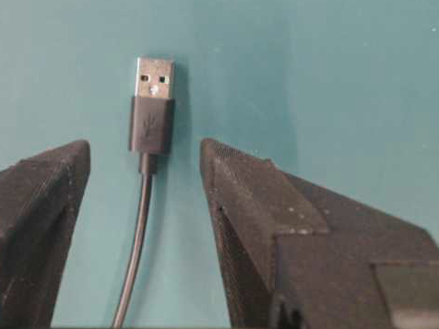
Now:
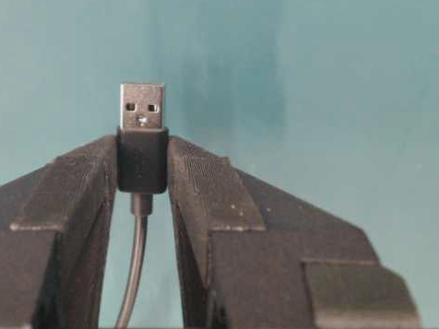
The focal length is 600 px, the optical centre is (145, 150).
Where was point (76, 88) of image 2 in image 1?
[67, 75]
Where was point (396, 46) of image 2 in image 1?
[369, 14]
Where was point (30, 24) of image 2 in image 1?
[22, 17]
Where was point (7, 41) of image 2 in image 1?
[2, 34]
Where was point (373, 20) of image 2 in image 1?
out of view
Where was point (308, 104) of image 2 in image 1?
[290, 76]
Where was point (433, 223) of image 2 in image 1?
[425, 187]
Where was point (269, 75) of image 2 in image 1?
[250, 50]
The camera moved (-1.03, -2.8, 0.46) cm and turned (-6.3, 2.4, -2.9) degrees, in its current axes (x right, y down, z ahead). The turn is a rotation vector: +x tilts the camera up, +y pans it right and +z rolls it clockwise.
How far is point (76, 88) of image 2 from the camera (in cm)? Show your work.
In image 1: (67, 75)
Lens distortion: small
With the camera's turn undone = (67, 75) rotated by (6.3, -2.4, 2.9) degrees = (45, 1)
Parallax in y = 1 − 88 = -87 px
Pixels from centre = 1 − 150 = -149 px
Depth = (focal length × move down − pixels from centre × move ahead) / parallax = (600 × (-2.8) − (-149) × 0.46) / (-87) = (-1680 − (-68.54)) / (-87) = -1611.46 / (-87) = 18.5 cm
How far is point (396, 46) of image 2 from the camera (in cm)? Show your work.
In image 1: (369, 14)
Lens distortion: small
With the camera's turn undone = (369, 14) rotated by (6.3, -2.4, 2.9) degrees = (355, -44)
Parallax in y = -44 − 46 = -90 px
Pixels from centre = -44 − 150 = -194 px
Depth = (focal length × move down − pixels from centre × move ahead) / parallax = (600 × (-2.8) − (-194) × 0.46) / (-90) = (-1680 − (-89.24)) / (-90) = -1590.76 / (-90) = 17.7 cm
